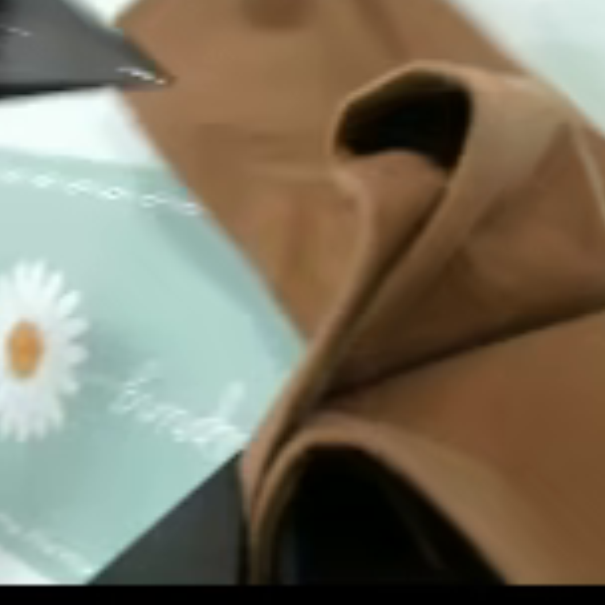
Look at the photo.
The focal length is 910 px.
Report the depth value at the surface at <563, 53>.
40.6 cm
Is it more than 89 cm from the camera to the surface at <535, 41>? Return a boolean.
false
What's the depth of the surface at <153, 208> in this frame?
54.1 cm
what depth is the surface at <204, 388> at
50.4 cm
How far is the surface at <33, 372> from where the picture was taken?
59.2 cm
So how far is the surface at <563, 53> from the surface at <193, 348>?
24.6 cm
